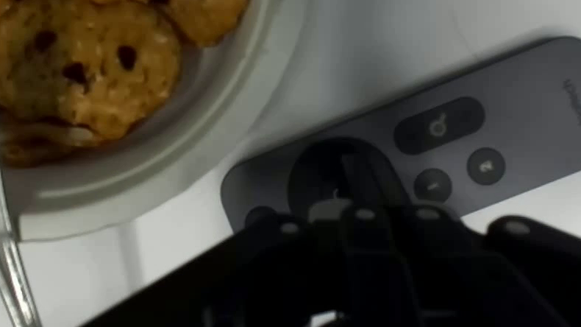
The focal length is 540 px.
[request] How far does the food bowl near (259,83) lie from the point of view of this shot, in cm?
[reply] Estimated at 14 cm.
[request] what depth is point (159,188) at
[cm]
[reply] Estimated at 14 cm.
[request] How far are the food bowl near (259,83) and the remote near (536,116) from each other, in cm?
[reply] Around 11 cm.
[request] Tell me which of the remote near (536,116) and point (23,76) sits nearer to the lens.
[reply] point (23,76)
